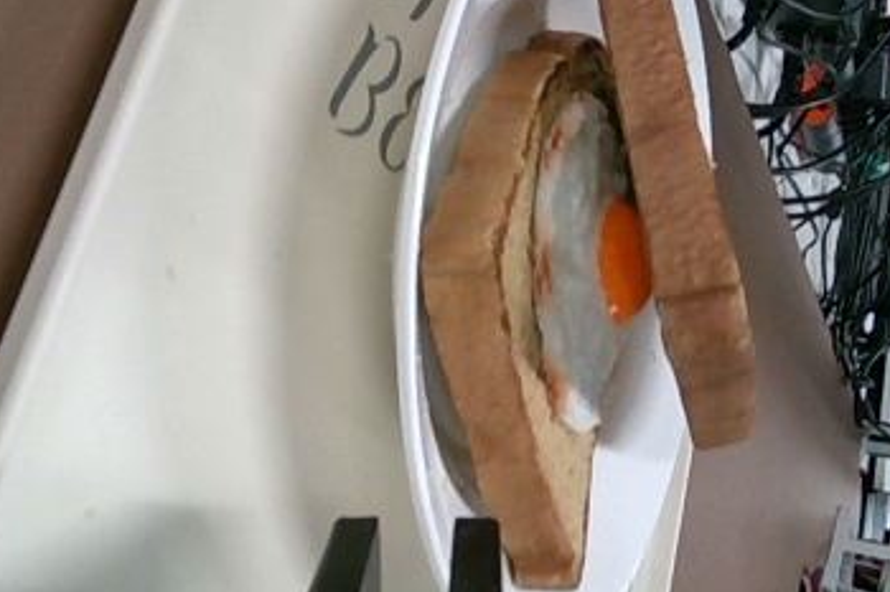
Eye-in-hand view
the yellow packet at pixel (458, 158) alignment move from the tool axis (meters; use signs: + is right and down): not in view
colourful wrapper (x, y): not visible
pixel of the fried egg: (611, 265)
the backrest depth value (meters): no backrest in view
